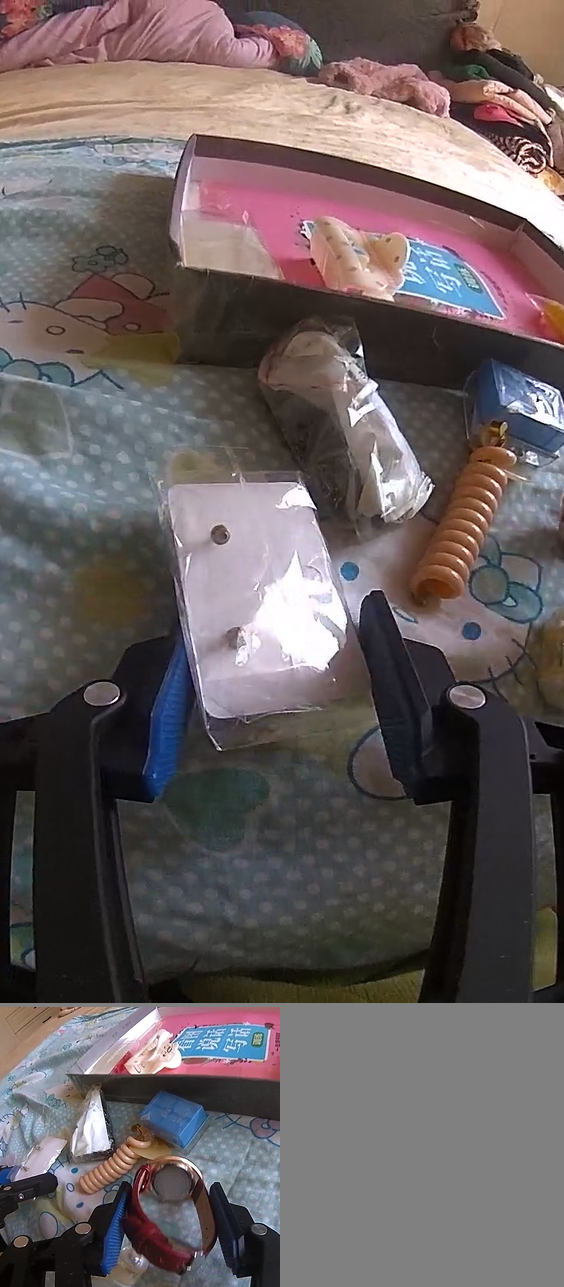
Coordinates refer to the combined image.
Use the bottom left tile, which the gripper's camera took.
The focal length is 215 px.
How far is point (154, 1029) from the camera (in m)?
0.313
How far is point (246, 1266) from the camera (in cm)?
6.4
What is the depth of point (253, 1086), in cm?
12.9
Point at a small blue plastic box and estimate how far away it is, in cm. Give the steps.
Location: (174, 1118)
Endpoints: (150, 1102), (202, 1134)
Size in pixels = sqrt((202 - 150)^2 + (1134 - 1102)^2) = 61 px
Physical size ≈ 4.6 cm
Distance from the camera = focal length * physical size / size in pixels = 215 * 4.6 / 61 = 16.2 cm
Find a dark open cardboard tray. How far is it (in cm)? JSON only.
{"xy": [242, 1097], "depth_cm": 14.2}
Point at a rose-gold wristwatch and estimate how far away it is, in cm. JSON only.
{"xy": [173, 1209], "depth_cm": 13.7}
